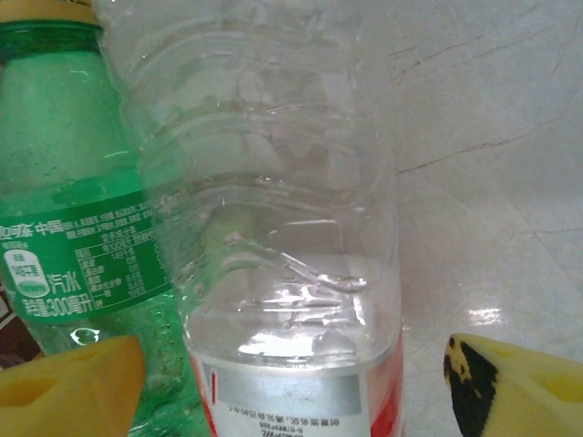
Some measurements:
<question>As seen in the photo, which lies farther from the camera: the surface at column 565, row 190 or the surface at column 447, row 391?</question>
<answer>The surface at column 447, row 391.</answer>
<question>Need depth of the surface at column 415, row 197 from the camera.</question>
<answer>12.3 cm.</answer>
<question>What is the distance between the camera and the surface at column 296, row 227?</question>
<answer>12.5 cm.</answer>
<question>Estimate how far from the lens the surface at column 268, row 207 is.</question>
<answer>12.4 cm.</answer>
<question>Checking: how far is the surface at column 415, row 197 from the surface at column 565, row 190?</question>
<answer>4.5 cm.</answer>
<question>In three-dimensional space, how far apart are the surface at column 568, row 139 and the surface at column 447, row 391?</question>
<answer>10.5 cm.</answer>
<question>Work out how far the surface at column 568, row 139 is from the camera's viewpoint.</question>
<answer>10.6 cm.</answer>
